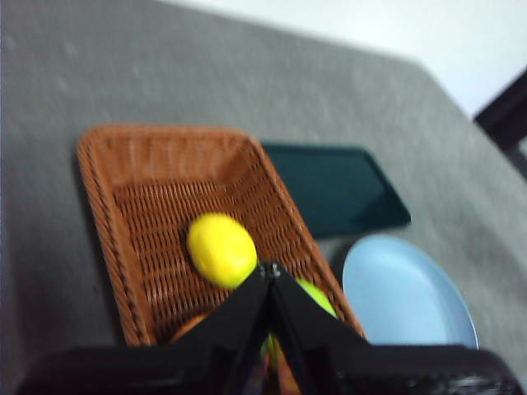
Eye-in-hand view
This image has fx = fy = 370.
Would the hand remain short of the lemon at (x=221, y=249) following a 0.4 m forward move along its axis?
No.
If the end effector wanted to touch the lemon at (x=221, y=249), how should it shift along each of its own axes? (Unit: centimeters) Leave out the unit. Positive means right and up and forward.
[-4.3, -8.6, 17.8]
